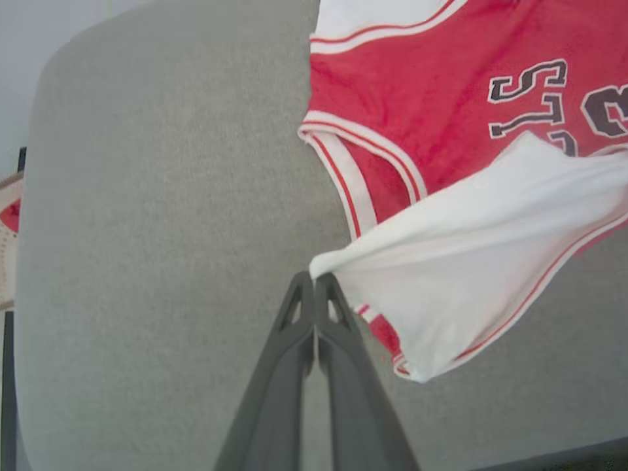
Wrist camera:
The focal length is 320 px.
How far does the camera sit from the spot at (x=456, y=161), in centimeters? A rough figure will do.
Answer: Approximately 24 cm.
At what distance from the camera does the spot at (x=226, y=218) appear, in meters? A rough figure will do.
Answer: Maybe 0.27 m.
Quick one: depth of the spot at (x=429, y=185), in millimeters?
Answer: 241 mm, roughly.
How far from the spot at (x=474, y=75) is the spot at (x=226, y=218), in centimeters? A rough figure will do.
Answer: Looks like 24 cm.
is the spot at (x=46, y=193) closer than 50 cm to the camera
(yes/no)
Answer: yes
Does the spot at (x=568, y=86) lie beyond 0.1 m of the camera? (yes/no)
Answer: yes
